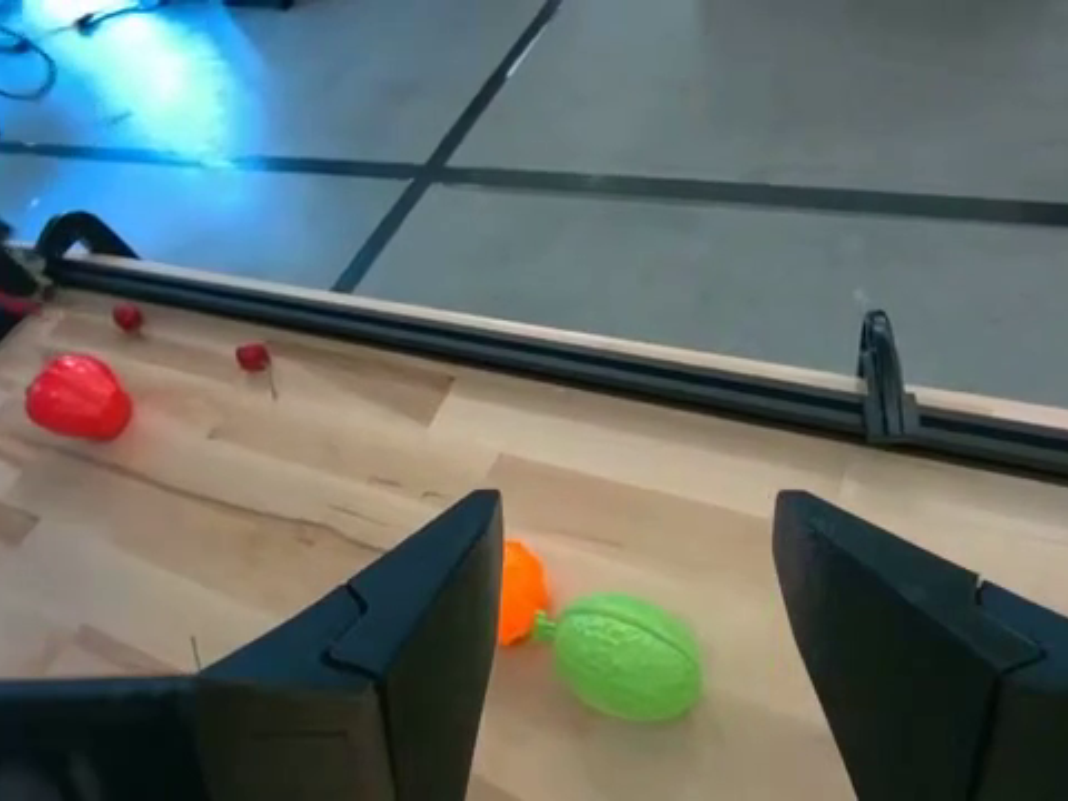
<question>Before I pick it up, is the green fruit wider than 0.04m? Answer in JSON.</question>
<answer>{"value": true}</answer>
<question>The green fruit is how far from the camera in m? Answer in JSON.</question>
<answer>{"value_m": 0.306}</answer>
